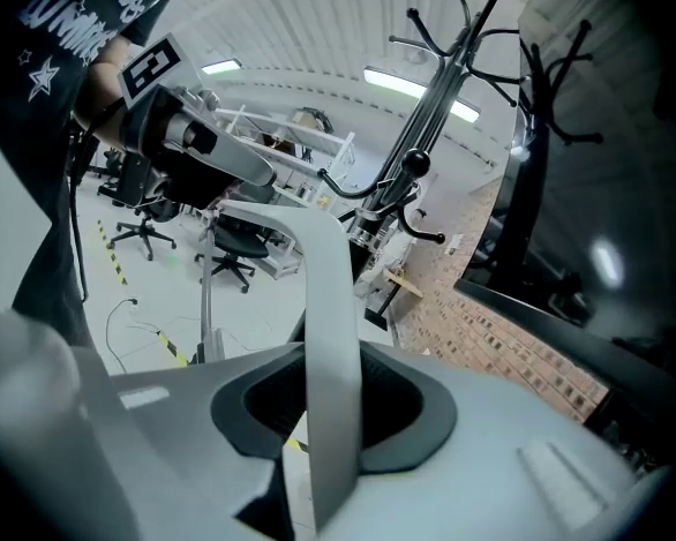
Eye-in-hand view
Operator: Say the depth of point (225,151).
Robot: 0.11 meters.
Operator: Say the depth of point (475,175).
Robot: 1.83 meters.
Operator: Say the depth of point (344,135).
Robot: 2.33 meters.
